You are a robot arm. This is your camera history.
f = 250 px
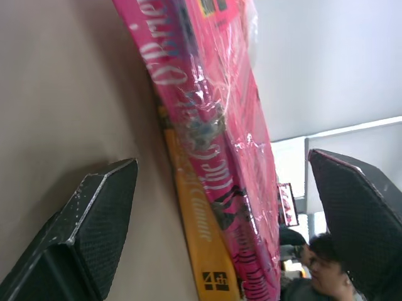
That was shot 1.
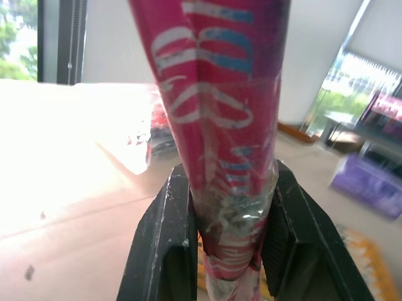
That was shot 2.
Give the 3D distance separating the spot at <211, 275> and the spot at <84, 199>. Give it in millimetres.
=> About 186 millimetres.
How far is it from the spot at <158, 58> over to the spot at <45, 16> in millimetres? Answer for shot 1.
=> About 39 millimetres.
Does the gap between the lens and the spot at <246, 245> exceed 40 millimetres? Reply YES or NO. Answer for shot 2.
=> YES.
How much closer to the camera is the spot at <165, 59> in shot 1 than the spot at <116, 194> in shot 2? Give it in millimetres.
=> 162 millimetres.
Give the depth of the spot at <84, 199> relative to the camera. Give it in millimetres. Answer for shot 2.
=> About 228 millimetres.
